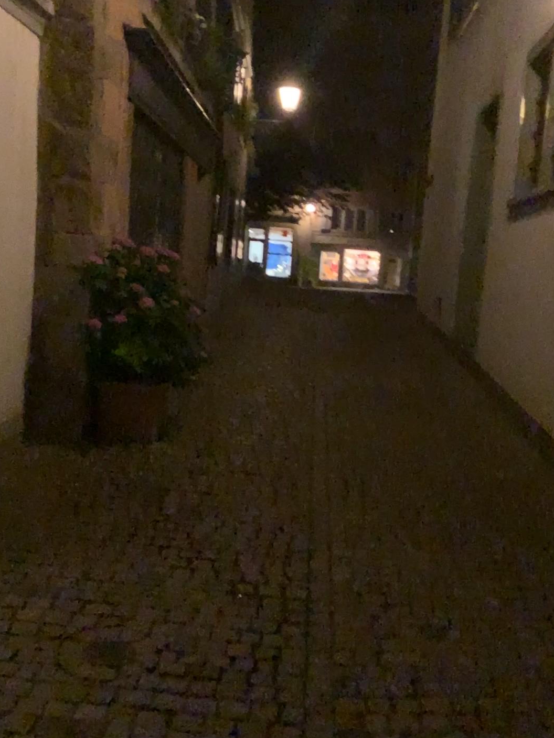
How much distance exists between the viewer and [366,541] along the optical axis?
423 cm

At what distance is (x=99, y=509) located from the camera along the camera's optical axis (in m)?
4.32

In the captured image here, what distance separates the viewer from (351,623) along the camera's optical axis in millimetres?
3379

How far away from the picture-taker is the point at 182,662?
3.00 metres

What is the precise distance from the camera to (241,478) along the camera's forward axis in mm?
5019

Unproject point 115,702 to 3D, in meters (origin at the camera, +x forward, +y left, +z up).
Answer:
(2.73, 0.51, -1.06)

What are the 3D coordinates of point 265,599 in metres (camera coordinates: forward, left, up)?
(3.55, 0.05, -0.97)

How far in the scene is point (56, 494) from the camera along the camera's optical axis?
4.46m

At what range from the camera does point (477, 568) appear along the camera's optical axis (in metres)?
3.91

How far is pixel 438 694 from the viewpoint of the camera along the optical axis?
2.87 meters

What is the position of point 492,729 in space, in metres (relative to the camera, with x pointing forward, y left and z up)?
(2.67, -0.69, -1.15)

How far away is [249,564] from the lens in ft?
12.7
